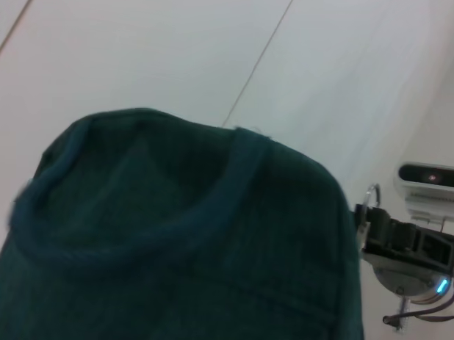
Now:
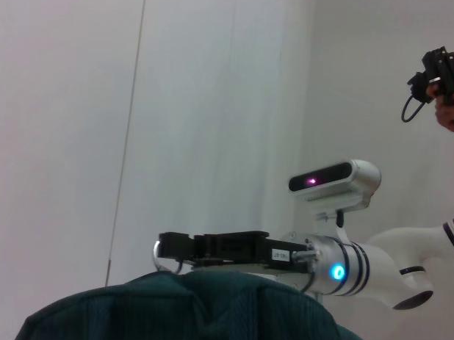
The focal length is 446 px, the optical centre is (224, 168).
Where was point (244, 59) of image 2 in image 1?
[367, 73]
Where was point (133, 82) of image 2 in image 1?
[262, 51]
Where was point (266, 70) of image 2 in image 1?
[384, 92]
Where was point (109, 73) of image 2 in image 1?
[246, 34]
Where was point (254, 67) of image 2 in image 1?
[374, 85]
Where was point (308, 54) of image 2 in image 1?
[431, 95]
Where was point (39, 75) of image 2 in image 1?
[190, 11]
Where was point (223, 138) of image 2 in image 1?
[318, 138]
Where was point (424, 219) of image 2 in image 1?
out of view
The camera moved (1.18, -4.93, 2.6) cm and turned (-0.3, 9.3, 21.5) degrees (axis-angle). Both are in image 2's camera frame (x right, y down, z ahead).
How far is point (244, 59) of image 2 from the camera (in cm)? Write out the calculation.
Match in image 1: (367, 73)
Lens distortion: small
Corrected for the turn = (367, 73) rotated by (0.3, -9.3, -21.5) degrees = (249, 42)
Parallax in y = 42 - 59 = -17 px
Pixels from centre = 42 - 168 = -126 px
Depth = (focal length · move down - pixels from centre · move ahead) / parallax = (446 · (-4.93) - (-126) · 2.6) / (-17) = (-2198.78 - (-327.6)) / (-17) = -1871.18 / (-17) = 110.1 cm
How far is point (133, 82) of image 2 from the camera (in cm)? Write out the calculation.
Match in image 1: (262, 51)
Lens distortion: small
Corrected for the turn = (262, 51) rotated by (0.3, -9.3, -21.5) degrees = (145, 55)
Parallax in y = 55 - 82 = -27 px
Pixels from centre = 55 - 168 = -113 px
Depth = (focal length · move down - pixels from centre · move ahead) / parallax = (446 · (-4.93) - (-113) · 2.6) / (-27) = (-2198.78 - (-293.8)) / (-27) = -1904.98 / (-27) = 70.6 cm
